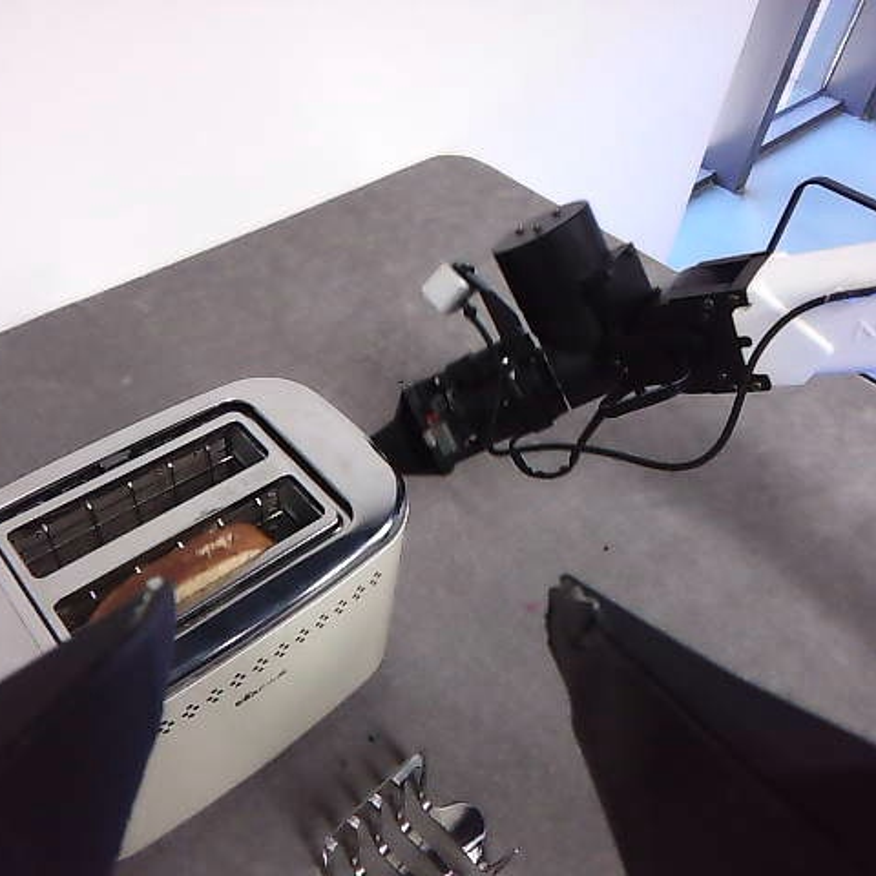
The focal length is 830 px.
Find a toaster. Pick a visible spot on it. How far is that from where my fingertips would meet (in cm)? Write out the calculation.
Where the fingertips would meet: at (365, 606), depth ≈ 13.3 cm
Toaster: at (13, 573), depth ≈ 41.6 cm
Forward = object depth - fingertip depth = 41.6 - 13.3 = 28.3 cm
Right of the fingertips ≈ -17.6 cm
Down from the fingertips ≈ 4.1 cm
Total distance = √(forward² + right² + down²) = √(28.3² + (-17.6)² + 4.1²) = 33.6 cm
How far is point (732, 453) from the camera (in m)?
0.77
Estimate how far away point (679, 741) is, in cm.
9.1
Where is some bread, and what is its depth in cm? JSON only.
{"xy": [212, 555], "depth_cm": 43.7}
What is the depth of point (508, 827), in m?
0.52
